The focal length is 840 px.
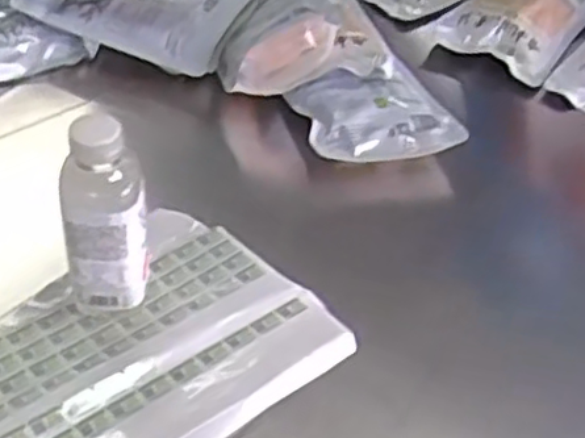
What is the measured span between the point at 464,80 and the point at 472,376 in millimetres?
447

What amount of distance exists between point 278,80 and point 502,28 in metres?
0.334

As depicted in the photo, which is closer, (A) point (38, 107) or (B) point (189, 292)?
(B) point (189, 292)

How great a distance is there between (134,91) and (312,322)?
1.350 feet

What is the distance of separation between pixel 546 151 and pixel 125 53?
1.774ft

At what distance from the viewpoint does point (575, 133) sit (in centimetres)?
106.2

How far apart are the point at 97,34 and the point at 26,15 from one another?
94 millimetres

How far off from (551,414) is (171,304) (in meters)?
0.341

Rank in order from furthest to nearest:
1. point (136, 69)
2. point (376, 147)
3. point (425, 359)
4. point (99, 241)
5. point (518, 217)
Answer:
1. point (518, 217)
2. point (136, 69)
3. point (376, 147)
4. point (425, 359)
5. point (99, 241)

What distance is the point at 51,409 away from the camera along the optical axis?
2.092 ft

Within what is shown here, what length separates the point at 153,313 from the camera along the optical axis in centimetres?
73.6

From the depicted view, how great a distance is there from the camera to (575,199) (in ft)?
3.674

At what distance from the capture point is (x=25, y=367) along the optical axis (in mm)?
677

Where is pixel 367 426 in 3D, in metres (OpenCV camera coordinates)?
(0.060, 0.167, 0.667)

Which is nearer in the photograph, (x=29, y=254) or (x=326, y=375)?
(x=326, y=375)

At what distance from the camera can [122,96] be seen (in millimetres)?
996

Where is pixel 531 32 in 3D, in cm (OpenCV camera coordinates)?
(30.9, -24.1, 109.3)

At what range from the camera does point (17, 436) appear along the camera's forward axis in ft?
2.026

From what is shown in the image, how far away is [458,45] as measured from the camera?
3.535ft

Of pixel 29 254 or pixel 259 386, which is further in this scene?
pixel 29 254

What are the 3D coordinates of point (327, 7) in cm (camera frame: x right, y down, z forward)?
(4.4, -26.4, 105.5)

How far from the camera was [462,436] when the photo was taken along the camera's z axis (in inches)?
26.73

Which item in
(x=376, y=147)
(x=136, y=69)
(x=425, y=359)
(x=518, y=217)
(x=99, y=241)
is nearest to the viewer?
(x=99, y=241)
